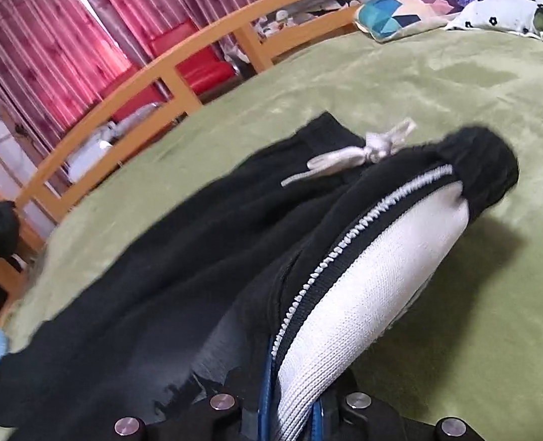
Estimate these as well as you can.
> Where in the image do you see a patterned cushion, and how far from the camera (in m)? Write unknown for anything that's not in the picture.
(394,13), 0.70 m
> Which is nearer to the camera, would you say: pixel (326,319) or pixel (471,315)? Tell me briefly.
I'd say pixel (326,319).
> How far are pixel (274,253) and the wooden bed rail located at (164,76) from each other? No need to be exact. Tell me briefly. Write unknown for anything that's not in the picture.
0.89 m or so.
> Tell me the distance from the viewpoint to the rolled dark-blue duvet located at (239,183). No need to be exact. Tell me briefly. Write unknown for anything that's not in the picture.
unknown
